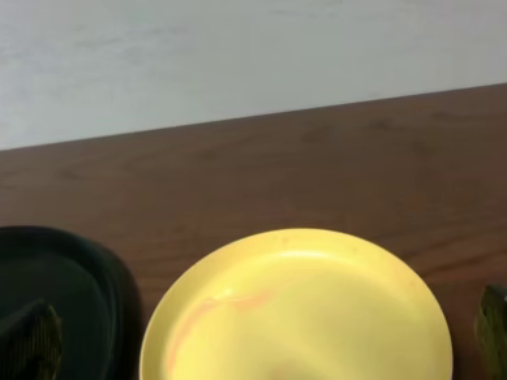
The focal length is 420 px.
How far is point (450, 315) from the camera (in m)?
0.28
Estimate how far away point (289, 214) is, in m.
0.41
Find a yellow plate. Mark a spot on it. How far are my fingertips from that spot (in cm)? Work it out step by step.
Where the fingertips would meet: at (254, 329), depth ≈ 9.5 cm
Yellow plate: at (299, 325), depth ≈ 29.0 cm
Ahead = object depth − fingertip depth = 29.0 − 9.5 = 19.5 cm
Right of the fingertips ≈ 3.0 cm
Down from the fingertips ≈ 7.0 cm
Total distance = √(ahead² + right² + down²) = √(19.5² + 3.0² + 7.0²) = 20.9 cm
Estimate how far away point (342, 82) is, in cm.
59.6
